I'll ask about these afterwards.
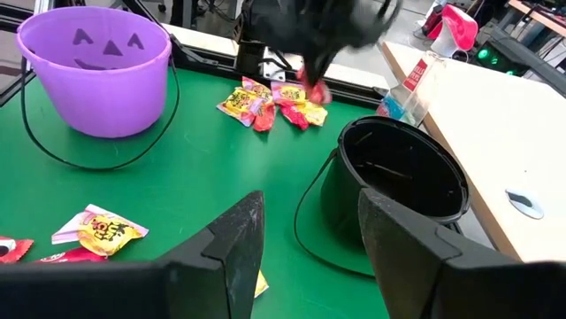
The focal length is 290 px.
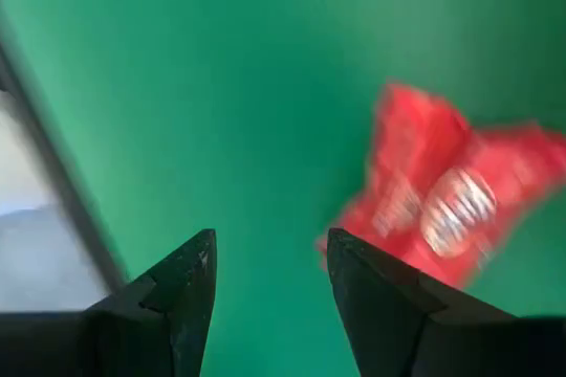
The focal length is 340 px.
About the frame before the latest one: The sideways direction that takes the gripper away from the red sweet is right.
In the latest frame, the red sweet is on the right.
